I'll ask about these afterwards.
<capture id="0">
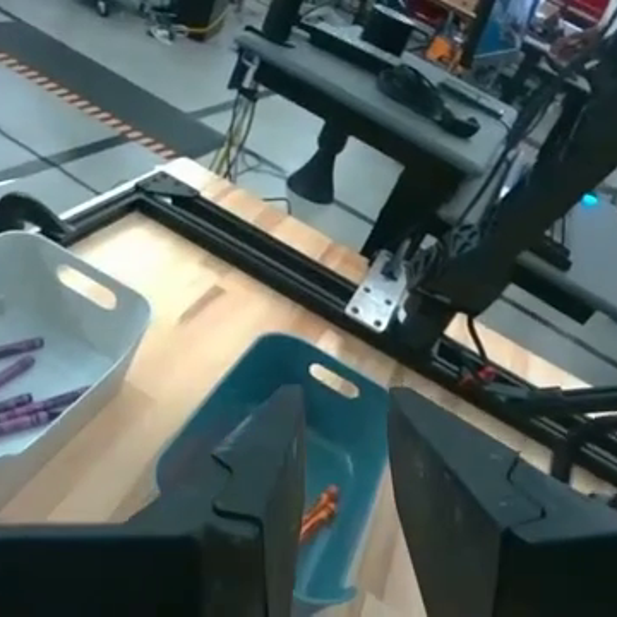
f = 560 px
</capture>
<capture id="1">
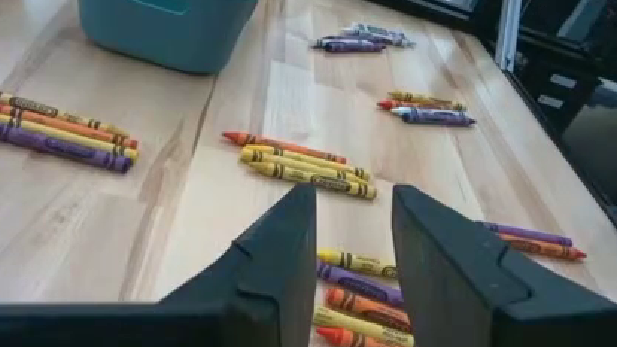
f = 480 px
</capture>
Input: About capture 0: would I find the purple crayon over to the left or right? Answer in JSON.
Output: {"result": "left"}
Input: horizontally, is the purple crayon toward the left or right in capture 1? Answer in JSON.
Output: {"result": "left"}
